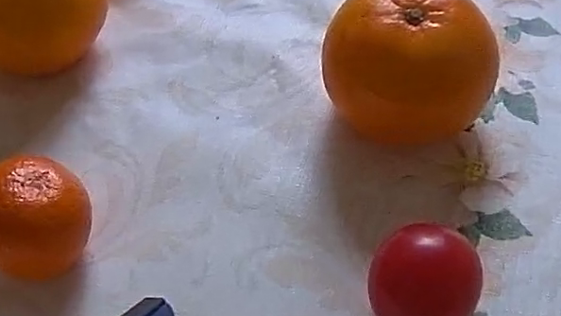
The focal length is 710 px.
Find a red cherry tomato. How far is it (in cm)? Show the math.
Position in the image: (426, 271)
Edges: (367, 283), (482, 283)
Apparent size = 482 - 367 = 115 px
Real size: about 3.0 cm
Distance = focal length * real size / apparent size = 710 * 3.0 / 115 = 18.5 cm
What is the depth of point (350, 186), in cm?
22.1
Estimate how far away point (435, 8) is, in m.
0.211
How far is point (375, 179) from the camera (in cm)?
22.3
